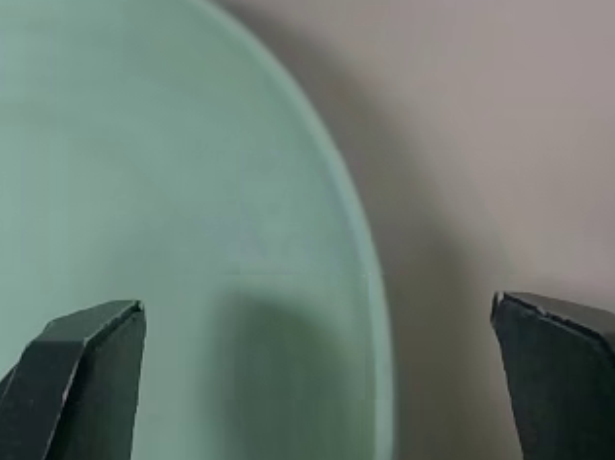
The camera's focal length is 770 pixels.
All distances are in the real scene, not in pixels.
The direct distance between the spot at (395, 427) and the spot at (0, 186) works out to 0.090 m.
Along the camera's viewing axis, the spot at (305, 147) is 0.120 m out.
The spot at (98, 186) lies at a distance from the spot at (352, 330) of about 0.058 m.
